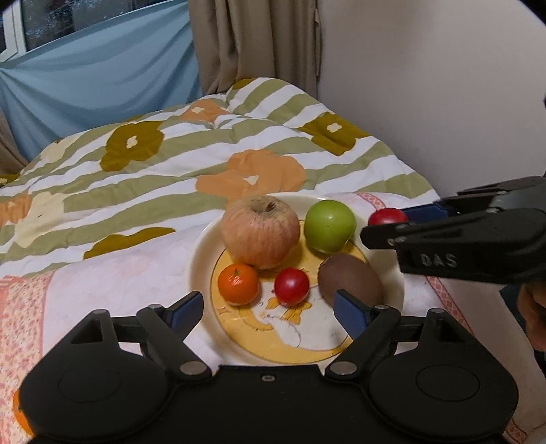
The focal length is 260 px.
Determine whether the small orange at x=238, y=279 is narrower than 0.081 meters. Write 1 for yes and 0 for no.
1
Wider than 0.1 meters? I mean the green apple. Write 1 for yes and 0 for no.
0
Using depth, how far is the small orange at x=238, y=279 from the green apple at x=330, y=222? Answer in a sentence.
The actual distance between the small orange at x=238, y=279 and the green apple at x=330, y=222 is close to 0.100 meters.
